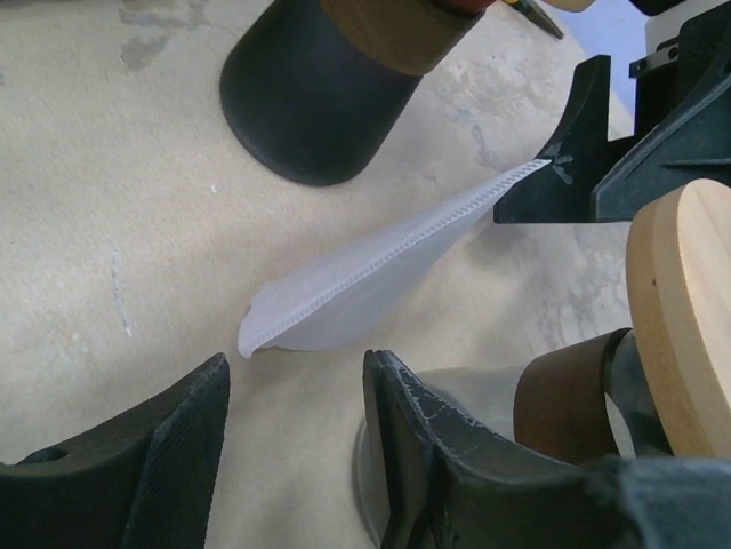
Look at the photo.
Looking through the camera, the spot at pixel (45, 47) is about 0.19m away.
The distance separating the spot at pixel (730, 352) and the spot at pixel (444, 299) is roughly 0.18m.
Of the spot at pixel (730, 352) and the spot at pixel (298, 227), the one with the larger depth is the spot at pixel (298, 227).
Comparing the spot at pixel (129, 503) and the spot at pixel (58, 334), the more distant object is the spot at pixel (58, 334).
Looking through the camera, the spot at pixel (444, 299) is about 0.28m away.
Seen from the camera, the spot at pixel (272, 166) lies at a depth of 0.24m.
Measured point to point, the spot at pixel (58, 334) and the spot at pixel (272, 166) are 0.12m apart.
